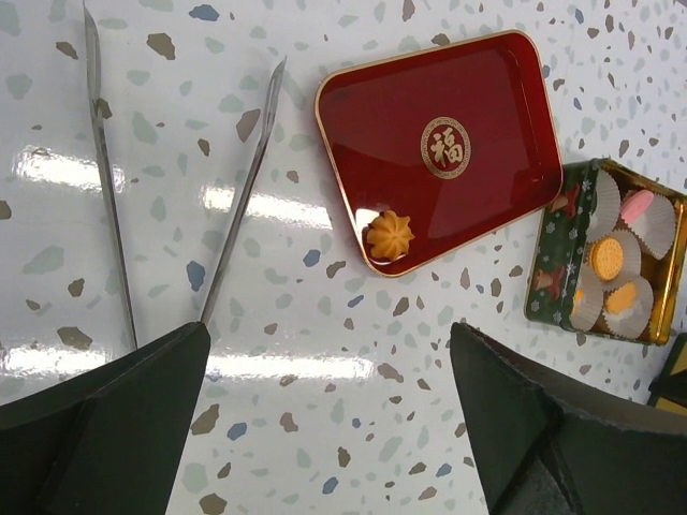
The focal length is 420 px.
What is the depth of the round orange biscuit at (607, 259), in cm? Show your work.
Real size ≈ 4.7 cm
Edge pixels: (607, 237), (607, 280)
Size in the image = 280 - 237 = 43 px
Depth = focal length · real size / size in the image = 420 · 4.7 / 43 = 45.9 cm
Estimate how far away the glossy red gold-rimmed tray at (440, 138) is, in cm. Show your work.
Real size ≈ 16.7 cm
Edge pixels: (418, 52), (466, 242)
Size in the image = √((466 - 418)² + (242 - 52)²) = 196 px
Depth = focal length · real size / size in the image = 420 · 16.7 / 196 = 35.8 cm
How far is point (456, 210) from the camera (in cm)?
38.8
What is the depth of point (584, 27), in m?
0.45
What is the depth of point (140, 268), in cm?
28.3
